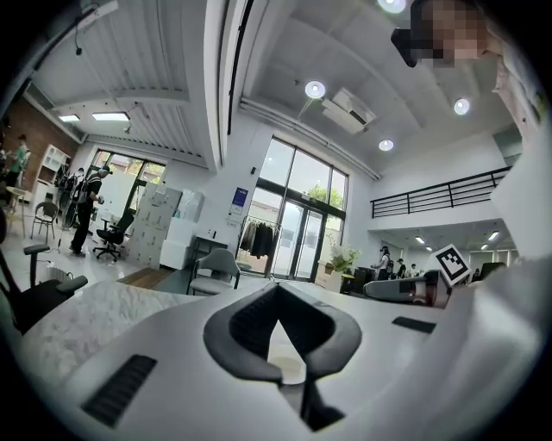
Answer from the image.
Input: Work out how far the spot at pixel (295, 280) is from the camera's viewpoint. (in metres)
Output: 3.73 m.
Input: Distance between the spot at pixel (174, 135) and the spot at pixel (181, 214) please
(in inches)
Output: 69 in.
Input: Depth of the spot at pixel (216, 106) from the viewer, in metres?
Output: 1.40 m.
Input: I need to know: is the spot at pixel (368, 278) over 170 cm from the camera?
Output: Yes.
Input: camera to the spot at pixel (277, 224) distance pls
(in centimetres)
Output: 366 cm.
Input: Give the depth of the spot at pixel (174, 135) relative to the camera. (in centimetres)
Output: 211 cm.
